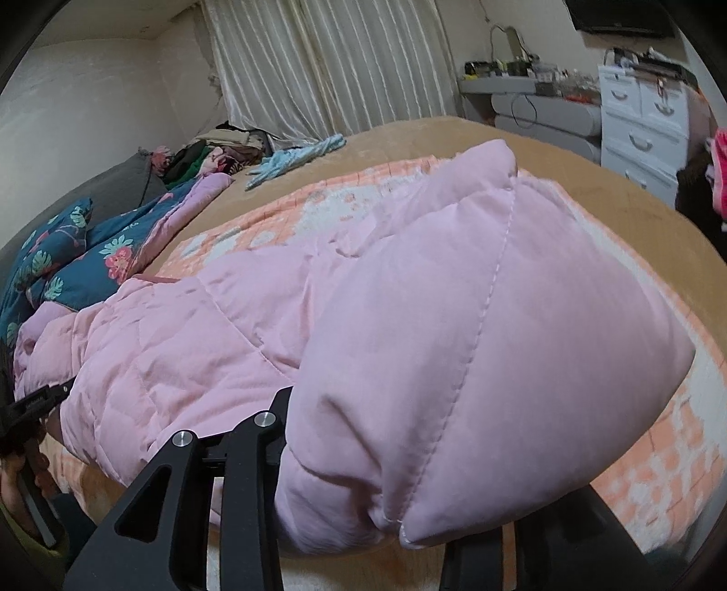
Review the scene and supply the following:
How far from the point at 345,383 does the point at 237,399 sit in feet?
0.27

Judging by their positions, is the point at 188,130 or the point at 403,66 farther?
the point at 188,130

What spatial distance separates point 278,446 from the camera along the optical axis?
67 millimetres

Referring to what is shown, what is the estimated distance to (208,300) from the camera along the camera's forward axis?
0.18 meters

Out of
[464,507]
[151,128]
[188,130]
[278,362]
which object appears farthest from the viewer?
[188,130]

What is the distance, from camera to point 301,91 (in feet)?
6.71

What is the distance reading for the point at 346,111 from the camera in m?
2.25

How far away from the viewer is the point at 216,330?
0.15m

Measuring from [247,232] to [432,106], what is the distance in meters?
2.52

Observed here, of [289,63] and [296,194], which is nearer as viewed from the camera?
[296,194]

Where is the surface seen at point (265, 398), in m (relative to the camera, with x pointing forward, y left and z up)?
(0.114, 0.043, -0.045)

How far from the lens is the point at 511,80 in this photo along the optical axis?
1.33 metres

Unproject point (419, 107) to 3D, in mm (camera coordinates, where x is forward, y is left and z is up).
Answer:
(2208, -558, 1861)

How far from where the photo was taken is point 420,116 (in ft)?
7.44

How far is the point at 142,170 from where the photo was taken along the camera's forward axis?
1.47m

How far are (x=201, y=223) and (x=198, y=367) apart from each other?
3.248 feet

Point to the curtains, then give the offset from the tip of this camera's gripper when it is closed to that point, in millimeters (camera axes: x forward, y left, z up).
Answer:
(318, 68), offset (1775, 399, 2156)

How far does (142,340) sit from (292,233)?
1.361ft

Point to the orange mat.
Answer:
(673,446)
